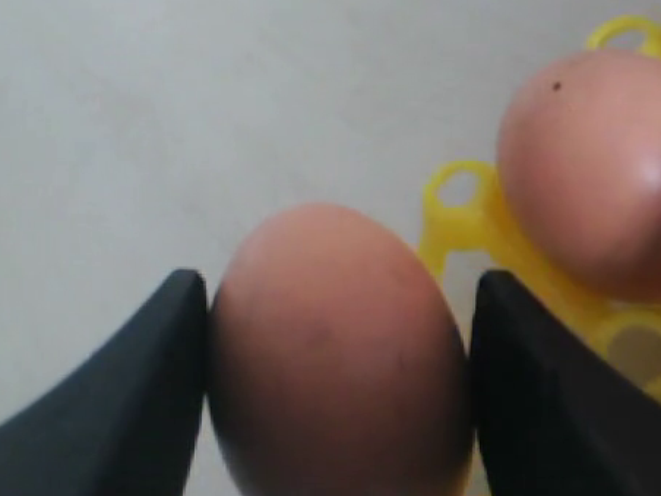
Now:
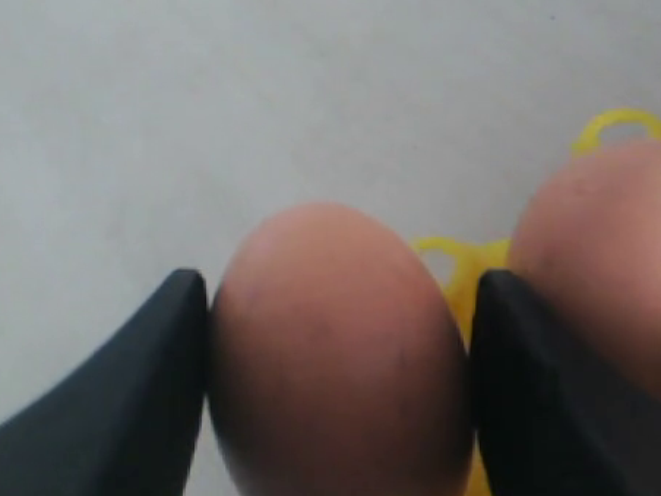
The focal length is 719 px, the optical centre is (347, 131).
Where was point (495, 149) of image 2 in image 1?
[526, 77]
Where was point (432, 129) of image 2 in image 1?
[464, 70]
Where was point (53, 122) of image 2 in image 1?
[124, 127]
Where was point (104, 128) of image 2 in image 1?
[168, 124]
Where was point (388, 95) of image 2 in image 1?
[419, 47]
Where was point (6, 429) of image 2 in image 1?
on the gripper
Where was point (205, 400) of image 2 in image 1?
on the gripper
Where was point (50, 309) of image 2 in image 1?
[145, 287]
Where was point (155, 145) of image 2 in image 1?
[215, 131]
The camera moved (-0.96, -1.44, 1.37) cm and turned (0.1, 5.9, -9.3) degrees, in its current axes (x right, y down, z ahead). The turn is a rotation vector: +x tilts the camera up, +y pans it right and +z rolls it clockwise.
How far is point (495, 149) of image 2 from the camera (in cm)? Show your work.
In image 1: (526, 77)
Lens distortion: small
With the camera's turn undone = (526, 77) rotated by (-0.1, -5.9, 9.3) degrees = (455, 102)
Parallax in y = 102 - 149 = -47 px
Pixels from centre = 102 - 131 = -29 px
Depth = (focal length * move down - pixels from centre * move ahead) / parallax = (719 * (-1.44) - (-29) * 1.37) / (-47) = (-1035.36 - (-39.73)) / (-47) = -995.63 / (-47) = 21.2 cm
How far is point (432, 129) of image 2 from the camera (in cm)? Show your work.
In image 1: (464, 70)
Lens distortion: small
With the camera's turn undone = (464, 70) rotated by (-0.1, -5.9, 9.3) degrees = (397, 85)
Parallax in y = 85 - 129 = -44 px
Pixels from centre = 85 - 131 = -46 px
Depth = (focal length * move down - pixels from centre * move ahead) / parallax = (719 * (-1.44) - (-46) * 1.37) / (-44) = (-1035.36 - (-63.02)) / (-44) = -972.34 / (-44) = 22.1 cm
